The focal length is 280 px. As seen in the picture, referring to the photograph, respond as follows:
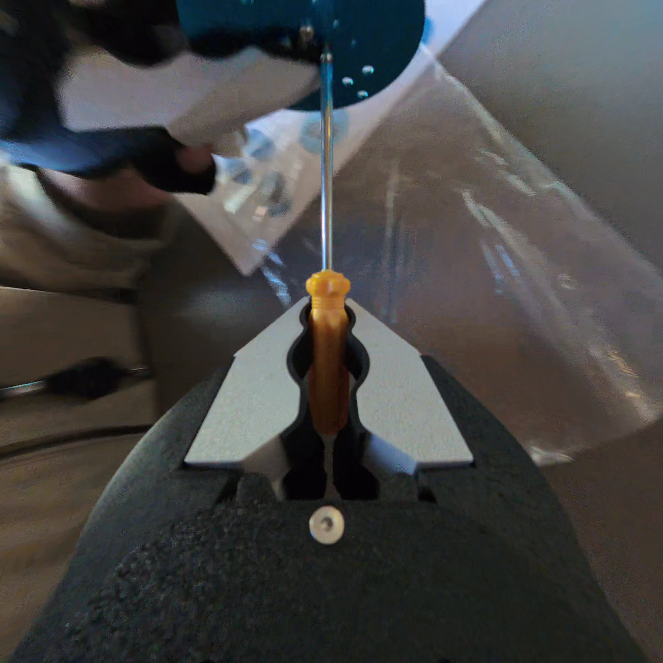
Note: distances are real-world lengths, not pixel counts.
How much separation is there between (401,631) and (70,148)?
0.177 m

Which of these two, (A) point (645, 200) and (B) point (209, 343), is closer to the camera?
(A) point (645, 200)

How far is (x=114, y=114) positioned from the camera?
10.6 centimetres

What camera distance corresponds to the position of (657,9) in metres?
0.147

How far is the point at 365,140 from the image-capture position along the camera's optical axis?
0.199 m

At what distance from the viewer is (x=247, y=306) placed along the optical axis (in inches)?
8.68

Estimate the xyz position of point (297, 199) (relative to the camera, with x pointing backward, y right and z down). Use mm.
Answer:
(-214, -26, -100)

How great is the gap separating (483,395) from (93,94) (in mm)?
218

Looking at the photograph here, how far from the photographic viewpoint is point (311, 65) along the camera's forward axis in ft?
0.332

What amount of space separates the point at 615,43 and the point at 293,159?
7.75 inches

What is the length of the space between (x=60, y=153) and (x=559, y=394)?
0.820 feet

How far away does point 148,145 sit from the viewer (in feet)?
0.366

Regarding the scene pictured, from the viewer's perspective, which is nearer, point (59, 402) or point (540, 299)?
point (540, 299)

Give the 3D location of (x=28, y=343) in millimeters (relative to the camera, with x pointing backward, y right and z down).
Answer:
(-200, -214, 8)

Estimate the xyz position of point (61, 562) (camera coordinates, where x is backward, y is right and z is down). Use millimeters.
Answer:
(-164, -155, 132)

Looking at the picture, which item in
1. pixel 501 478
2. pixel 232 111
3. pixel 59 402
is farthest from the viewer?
pixel 59 402

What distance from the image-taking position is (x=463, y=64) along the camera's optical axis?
18.0cm

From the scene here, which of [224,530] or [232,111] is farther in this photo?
[232,111]

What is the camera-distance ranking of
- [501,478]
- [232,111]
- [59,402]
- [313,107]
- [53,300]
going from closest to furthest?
[501,478], [232,111], [313,107], [59,402], [53,300]

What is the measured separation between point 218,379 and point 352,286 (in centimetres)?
12.5

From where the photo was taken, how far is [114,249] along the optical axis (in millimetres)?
231

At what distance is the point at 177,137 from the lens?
111 mm
